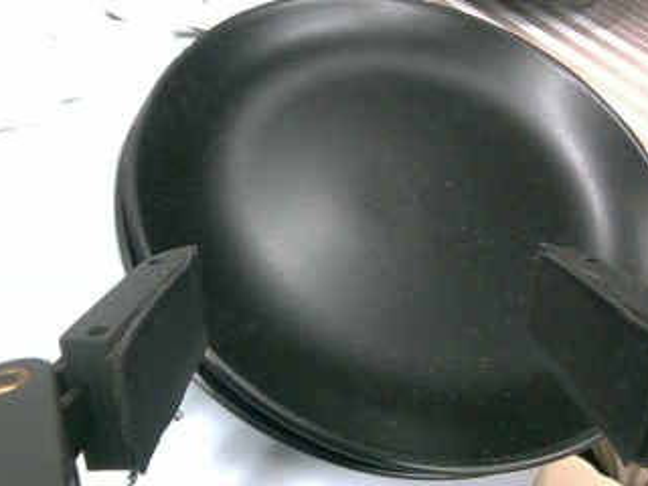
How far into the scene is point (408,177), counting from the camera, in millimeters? 188 millimeters
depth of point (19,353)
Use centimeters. 14.5 centimeters
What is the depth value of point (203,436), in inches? 5.6 inches
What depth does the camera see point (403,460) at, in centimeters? 11.8 centimeters
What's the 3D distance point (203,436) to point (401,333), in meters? 0.074 meters
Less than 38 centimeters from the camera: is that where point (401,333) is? Yes
